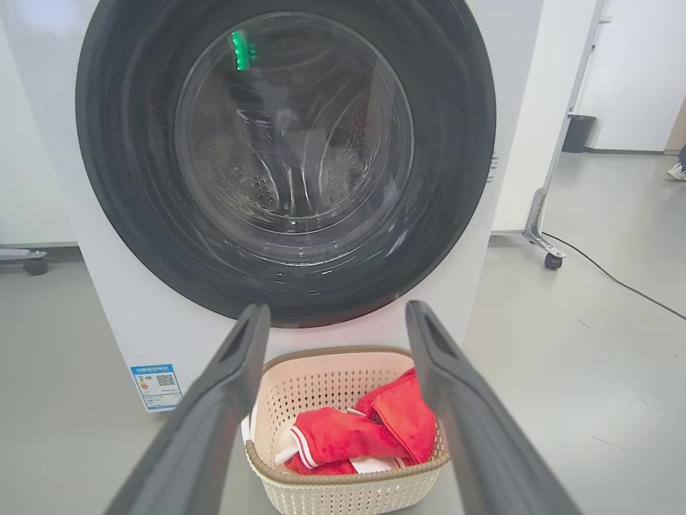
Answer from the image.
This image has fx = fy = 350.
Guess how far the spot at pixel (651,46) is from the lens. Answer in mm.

2448 millimeters

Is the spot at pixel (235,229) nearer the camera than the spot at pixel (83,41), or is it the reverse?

The spot at pixel (83,41)

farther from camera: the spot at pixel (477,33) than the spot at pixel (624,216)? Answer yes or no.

No

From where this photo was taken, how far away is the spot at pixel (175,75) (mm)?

356 millimeters

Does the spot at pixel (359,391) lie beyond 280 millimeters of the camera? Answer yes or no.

Yes

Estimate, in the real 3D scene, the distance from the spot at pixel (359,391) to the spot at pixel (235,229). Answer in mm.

330 millimeters

